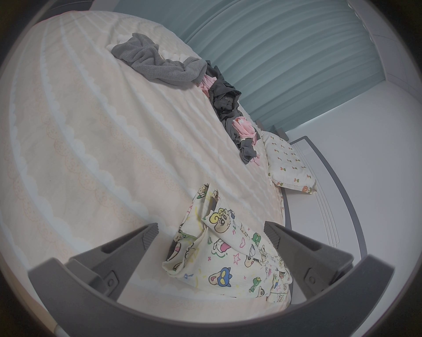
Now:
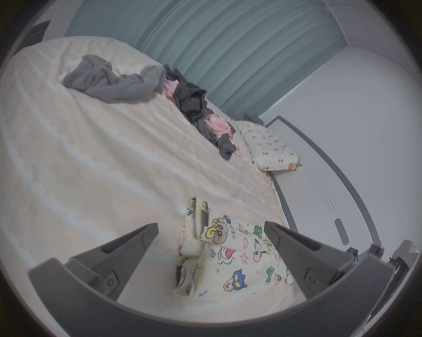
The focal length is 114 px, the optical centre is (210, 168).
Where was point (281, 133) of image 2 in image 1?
[303, 154]
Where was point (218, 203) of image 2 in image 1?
[227, 198]
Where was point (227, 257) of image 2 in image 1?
[221, 250]
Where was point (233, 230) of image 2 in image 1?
[234, 226]
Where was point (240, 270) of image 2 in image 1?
[229, 268]
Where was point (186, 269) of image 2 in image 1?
[181, 246]
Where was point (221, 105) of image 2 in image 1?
[251, 111]
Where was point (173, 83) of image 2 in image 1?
[211, 79]
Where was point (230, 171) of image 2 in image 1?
[245, 174]
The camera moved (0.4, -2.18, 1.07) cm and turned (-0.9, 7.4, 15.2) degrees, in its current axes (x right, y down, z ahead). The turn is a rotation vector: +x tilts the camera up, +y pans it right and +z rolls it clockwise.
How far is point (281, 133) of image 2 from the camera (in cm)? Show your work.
Same point in image 1: (303, 154)
Lens distortion: too large to triangulate
Depth by eye ≈ 99.3 cm
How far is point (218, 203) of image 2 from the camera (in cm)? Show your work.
Same point in image 1: (227, 198)
Lens distortion: small
With the camera's turn undone = (227, 198) rotated by (0.9, -7.4, -15.2) degrees = (219, 192)
Disparity in y = 192 − 203 = -11 px
Pixels from centre = 192 − 168 = 24 px
Depth = (focal length × move down − pixels from centre × move ahead) ÷ disparity = (114 × (-2.18) − 24 × 1.07) ÷ (-11) = (-248.52 − 25.68) ÷ (-11) = -274.2 ÷ (-11) = 24.9 cm
